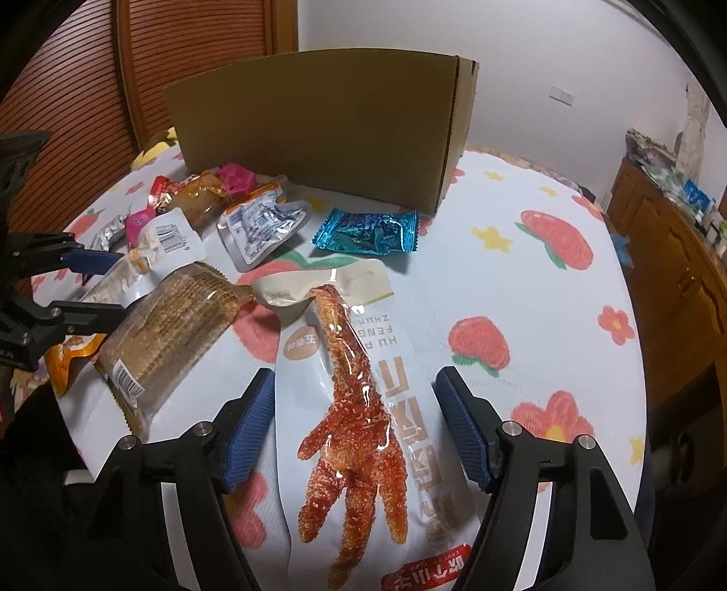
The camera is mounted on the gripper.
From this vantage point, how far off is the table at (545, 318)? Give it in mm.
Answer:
141 mm
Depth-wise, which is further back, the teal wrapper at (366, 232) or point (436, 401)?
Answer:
the teal wrapper at (366, 232)
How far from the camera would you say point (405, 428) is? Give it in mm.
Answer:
98 mm
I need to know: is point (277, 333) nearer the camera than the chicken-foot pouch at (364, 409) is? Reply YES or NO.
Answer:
NO
